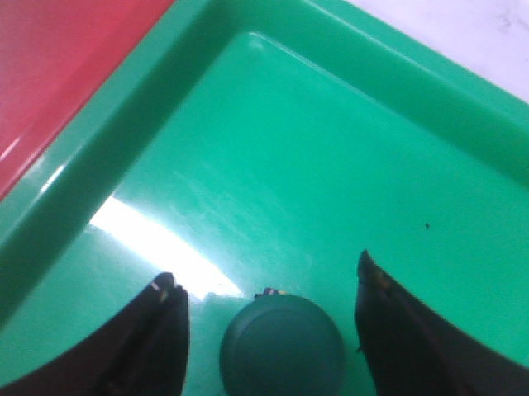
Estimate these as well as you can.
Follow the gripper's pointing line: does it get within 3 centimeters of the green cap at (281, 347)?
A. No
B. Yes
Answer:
B. Yes
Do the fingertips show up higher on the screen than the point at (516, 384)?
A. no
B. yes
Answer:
B. yes
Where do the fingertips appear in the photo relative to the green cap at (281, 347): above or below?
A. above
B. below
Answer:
A. above
